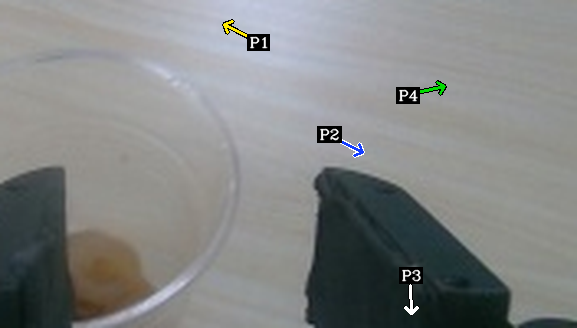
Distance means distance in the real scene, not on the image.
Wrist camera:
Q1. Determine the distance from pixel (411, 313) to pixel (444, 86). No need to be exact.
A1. 0.25 m.

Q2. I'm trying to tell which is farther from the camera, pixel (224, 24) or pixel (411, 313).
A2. Pixel (224, 24).

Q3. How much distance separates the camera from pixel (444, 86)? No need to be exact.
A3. 0.32 m.

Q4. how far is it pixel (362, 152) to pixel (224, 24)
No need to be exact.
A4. 0.09 m.

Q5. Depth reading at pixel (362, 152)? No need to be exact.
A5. 0.29 m.

